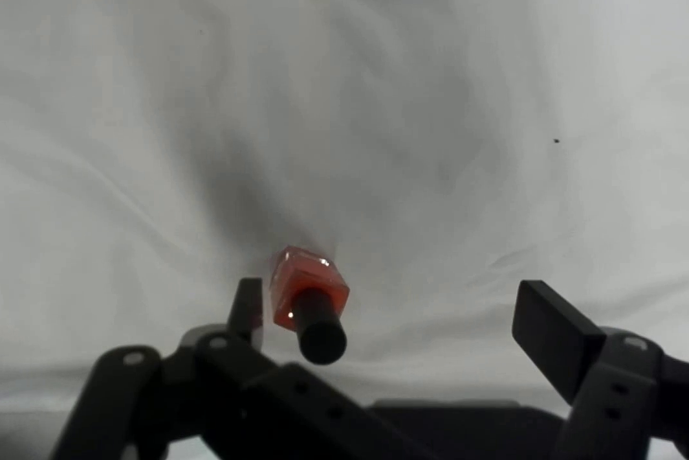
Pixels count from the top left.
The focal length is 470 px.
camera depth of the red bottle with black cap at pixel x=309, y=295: 190 millimetres
